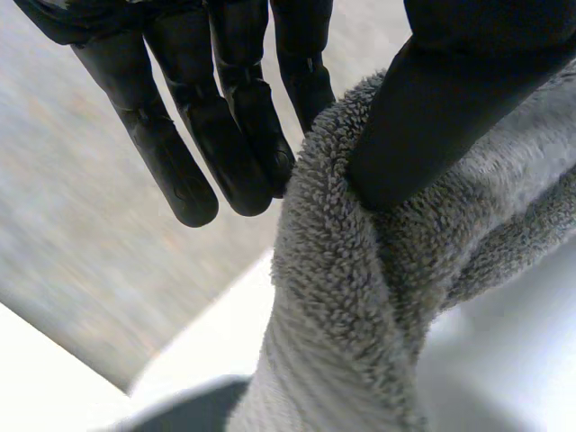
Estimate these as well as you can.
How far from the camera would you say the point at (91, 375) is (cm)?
about 61.6 cm

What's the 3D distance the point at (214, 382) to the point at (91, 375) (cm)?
about 42.8 cm

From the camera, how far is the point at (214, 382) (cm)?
about 31.9 cm

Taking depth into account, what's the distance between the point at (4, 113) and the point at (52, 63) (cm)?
about 10.7 cm

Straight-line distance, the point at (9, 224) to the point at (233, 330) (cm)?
about 40.3 cm

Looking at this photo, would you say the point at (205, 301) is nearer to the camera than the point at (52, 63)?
no

